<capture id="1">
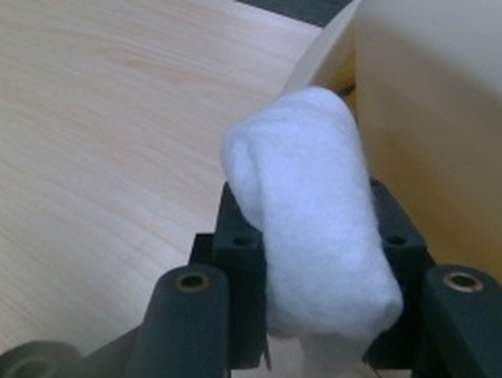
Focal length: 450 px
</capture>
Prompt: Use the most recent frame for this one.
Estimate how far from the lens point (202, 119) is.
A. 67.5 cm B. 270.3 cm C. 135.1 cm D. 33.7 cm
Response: D

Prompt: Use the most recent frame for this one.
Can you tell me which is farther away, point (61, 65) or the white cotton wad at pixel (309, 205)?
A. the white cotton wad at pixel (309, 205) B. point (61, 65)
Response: B

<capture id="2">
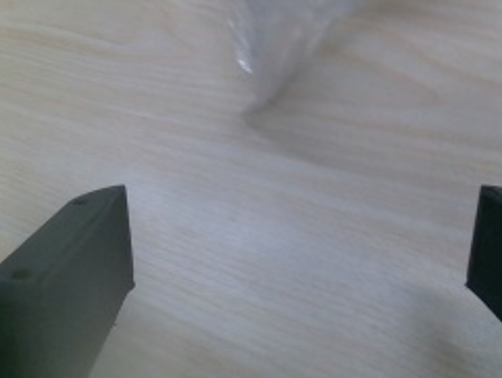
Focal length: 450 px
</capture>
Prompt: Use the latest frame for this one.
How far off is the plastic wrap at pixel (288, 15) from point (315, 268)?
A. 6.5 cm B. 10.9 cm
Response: B

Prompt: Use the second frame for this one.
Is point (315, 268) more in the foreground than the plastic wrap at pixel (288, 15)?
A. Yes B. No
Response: A

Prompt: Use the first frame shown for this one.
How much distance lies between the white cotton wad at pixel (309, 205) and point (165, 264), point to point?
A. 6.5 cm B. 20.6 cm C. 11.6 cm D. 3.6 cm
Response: B

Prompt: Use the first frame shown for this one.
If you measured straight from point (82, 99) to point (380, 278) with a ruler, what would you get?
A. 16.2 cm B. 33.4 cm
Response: B

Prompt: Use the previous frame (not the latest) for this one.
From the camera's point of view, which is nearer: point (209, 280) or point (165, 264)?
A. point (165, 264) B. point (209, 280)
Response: B

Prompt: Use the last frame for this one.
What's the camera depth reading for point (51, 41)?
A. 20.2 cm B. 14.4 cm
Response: A

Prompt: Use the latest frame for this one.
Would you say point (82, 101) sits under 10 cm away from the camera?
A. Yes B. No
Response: B

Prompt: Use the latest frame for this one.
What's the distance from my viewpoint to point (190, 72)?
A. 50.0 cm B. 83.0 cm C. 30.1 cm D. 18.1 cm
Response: D

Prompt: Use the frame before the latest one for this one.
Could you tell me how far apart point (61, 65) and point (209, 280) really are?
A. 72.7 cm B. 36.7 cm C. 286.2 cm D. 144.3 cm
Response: B

